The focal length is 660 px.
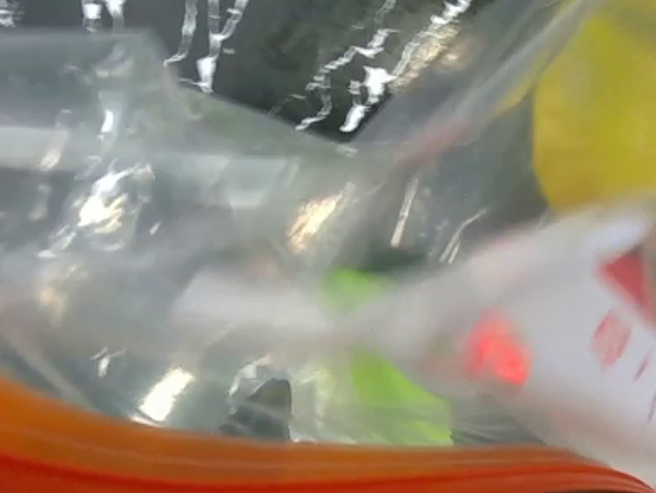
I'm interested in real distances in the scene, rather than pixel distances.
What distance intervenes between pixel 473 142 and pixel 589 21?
0.052 metres

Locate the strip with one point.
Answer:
[255,475]

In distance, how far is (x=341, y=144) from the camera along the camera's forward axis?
0.845ft

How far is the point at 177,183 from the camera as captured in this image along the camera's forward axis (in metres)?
0.280

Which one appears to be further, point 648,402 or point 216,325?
point 216,325

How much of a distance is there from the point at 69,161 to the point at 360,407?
0.542 feet

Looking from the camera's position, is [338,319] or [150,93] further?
[150,93]

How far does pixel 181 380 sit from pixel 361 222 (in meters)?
0.091

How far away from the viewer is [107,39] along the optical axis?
29.6cm

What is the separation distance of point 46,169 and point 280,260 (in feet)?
0.368

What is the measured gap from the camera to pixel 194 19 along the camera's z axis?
276 millimetres

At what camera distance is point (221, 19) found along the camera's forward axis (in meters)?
0.271

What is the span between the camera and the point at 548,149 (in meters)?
0.216

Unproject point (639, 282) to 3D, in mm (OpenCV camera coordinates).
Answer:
(105, 12, 214)

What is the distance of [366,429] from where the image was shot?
21.9cm

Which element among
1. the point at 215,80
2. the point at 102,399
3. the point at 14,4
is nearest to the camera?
the point at 102,399

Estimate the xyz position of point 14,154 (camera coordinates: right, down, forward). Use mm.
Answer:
(-135, -39, 299)

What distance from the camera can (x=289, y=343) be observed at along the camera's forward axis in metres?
0.246
